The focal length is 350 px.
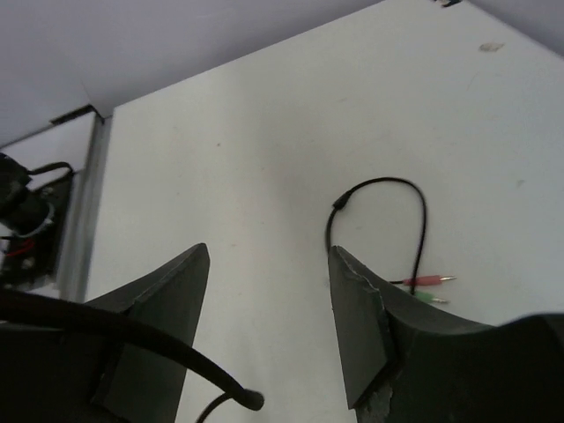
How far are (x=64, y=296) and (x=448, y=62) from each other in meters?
0.65

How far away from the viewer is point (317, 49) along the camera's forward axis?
647 millimetres

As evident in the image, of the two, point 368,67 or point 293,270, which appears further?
point 368,67

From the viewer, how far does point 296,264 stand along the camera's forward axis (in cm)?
38.6

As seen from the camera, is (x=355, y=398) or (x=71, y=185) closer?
(x=355, y=398)

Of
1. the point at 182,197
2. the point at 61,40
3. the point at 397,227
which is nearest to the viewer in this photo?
the point at 397,227

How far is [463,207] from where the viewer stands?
373mm

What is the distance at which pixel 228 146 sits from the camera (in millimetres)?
544

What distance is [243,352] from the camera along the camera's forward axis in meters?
0.34

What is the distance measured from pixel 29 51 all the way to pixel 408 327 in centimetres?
82.3

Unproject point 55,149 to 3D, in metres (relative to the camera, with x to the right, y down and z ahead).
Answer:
(-0.454, -0.135, 0.683)

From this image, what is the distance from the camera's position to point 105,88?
0.72 m

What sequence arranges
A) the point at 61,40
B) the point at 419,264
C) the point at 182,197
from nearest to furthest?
the point at 419,264
the point at 182,197
the point at 61,40

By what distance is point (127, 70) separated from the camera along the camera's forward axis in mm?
704

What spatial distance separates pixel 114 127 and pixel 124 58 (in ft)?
0.46

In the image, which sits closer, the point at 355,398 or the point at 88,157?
the point at 355,398

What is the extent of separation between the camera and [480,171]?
39.3cm

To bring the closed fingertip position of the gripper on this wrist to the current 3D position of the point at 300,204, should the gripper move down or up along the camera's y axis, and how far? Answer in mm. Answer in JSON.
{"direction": "up", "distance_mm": 31}

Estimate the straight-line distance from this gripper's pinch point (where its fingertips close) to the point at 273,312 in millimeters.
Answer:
227

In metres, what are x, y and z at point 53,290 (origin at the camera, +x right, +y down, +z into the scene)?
(-0.307, 0.099, 0.458)

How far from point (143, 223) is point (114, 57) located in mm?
399

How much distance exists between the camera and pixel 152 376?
0.278ft

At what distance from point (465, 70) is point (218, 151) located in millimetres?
390

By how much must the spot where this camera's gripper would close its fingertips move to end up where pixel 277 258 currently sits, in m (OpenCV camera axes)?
(0.000, 0.032, 0.249)

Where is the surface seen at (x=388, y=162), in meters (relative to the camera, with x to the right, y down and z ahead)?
(0.135, -0.069, 0.439)

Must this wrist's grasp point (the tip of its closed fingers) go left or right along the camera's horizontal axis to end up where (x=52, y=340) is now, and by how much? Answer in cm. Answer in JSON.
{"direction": "left", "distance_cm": 2.6}

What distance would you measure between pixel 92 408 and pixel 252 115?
0.55 metres
